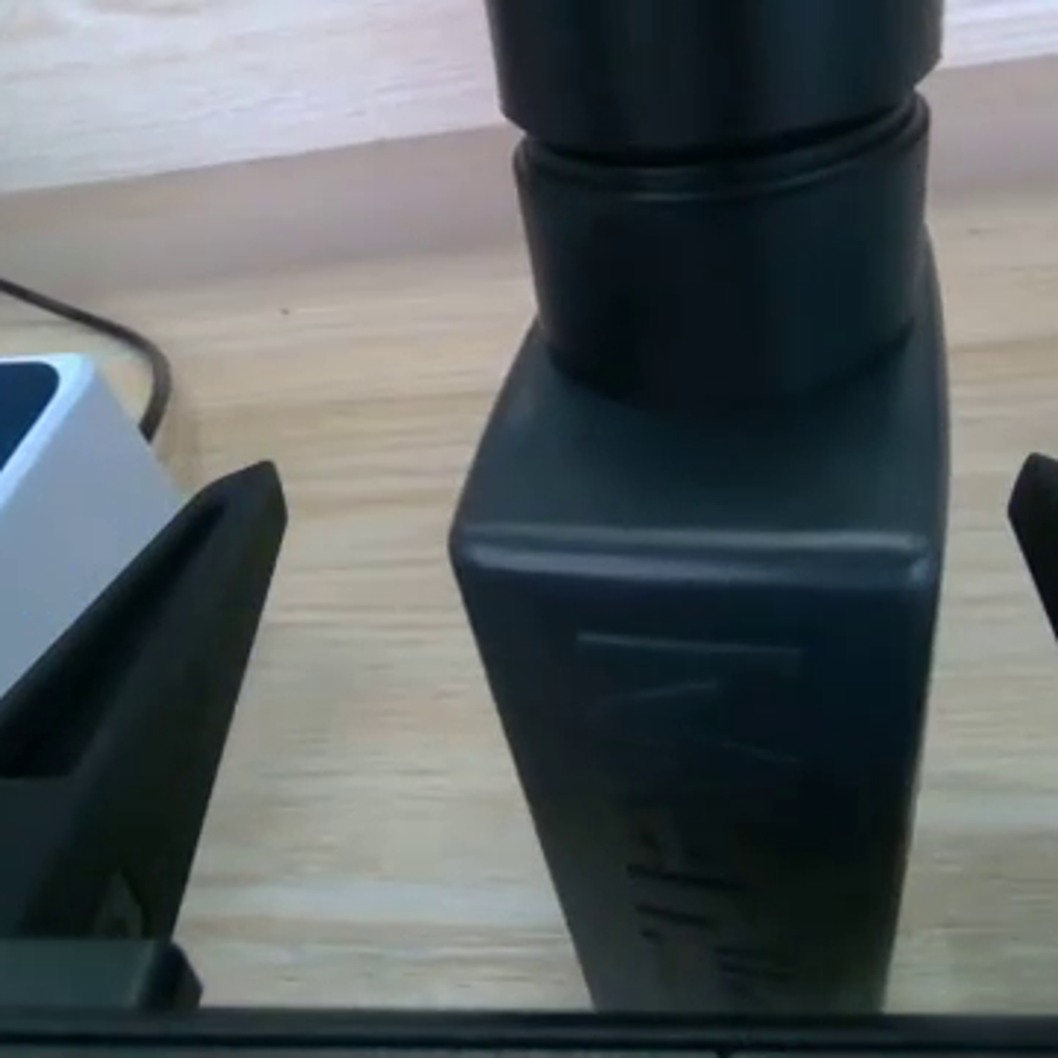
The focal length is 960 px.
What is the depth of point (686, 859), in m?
0.082
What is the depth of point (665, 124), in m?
0.059
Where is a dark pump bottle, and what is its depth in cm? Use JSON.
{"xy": [700, 527], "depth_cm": 6.2}
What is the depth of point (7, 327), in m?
0.356
